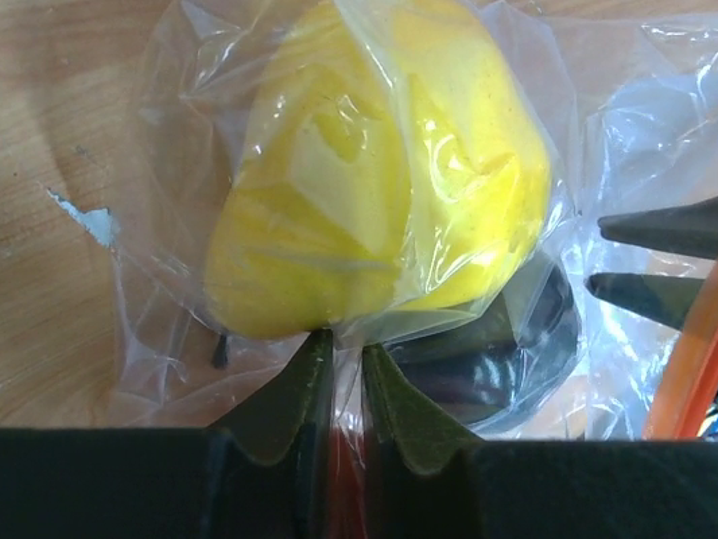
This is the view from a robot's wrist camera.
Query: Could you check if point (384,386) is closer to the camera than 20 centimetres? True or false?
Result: true
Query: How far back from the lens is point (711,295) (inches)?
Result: 5.8 inches
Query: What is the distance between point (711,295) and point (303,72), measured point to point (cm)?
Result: 12.7 centimetres
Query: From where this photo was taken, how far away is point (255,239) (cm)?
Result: 11.2 centimetres
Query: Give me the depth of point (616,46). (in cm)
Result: 23.5 centimetres
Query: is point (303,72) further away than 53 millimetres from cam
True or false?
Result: true
